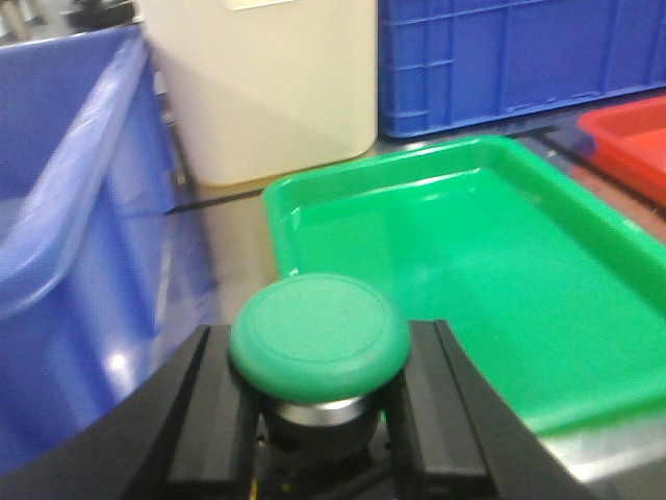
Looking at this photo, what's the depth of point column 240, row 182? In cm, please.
58.8 cm
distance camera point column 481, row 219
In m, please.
0.465 m
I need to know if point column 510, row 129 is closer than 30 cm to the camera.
No
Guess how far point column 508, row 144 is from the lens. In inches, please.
20.6 in
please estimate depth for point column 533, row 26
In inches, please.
23.3 in
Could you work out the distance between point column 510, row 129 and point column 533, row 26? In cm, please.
11.7 cm
